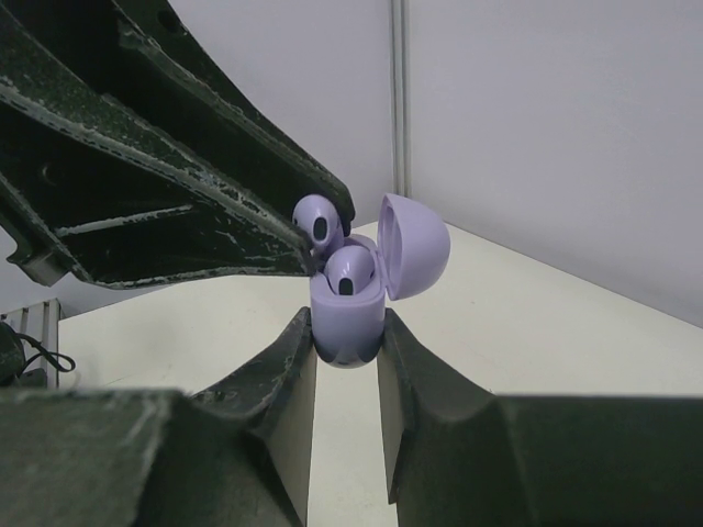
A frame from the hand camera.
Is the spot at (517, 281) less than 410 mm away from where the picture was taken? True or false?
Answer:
false
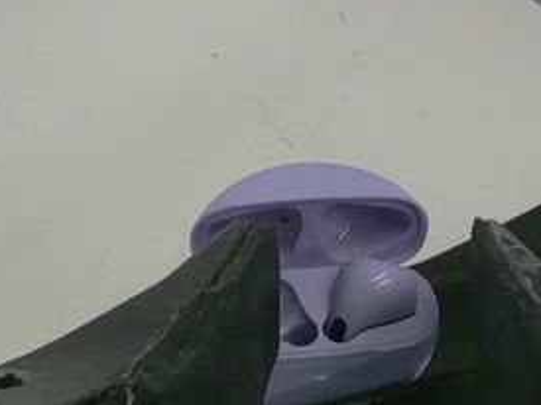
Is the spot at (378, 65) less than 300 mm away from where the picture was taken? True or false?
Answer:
false
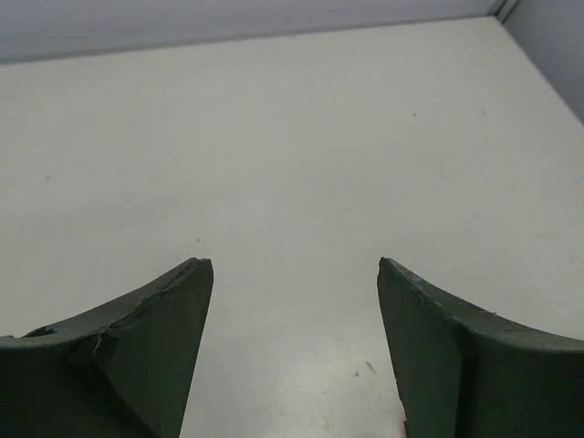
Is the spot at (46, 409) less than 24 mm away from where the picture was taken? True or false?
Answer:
false
